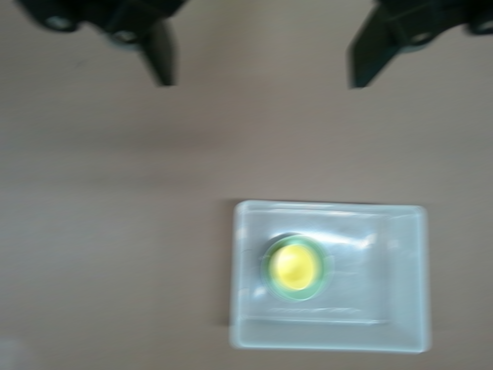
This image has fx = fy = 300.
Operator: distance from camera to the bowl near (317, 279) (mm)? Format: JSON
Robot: {"value_mm": 572}
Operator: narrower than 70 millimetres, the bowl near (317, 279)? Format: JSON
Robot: {"value": false}
